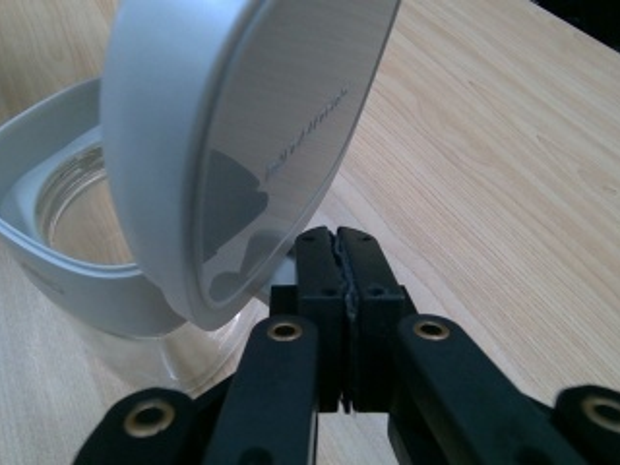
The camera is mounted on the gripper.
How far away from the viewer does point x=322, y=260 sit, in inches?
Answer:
3.7 inches
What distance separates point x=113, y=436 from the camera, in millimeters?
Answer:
52 millimeters
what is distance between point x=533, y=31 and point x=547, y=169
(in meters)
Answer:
0.206 meters
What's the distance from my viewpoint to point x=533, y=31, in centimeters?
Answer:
42.6 centimeters
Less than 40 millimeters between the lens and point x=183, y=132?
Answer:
no
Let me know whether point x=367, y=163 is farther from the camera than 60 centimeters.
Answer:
no
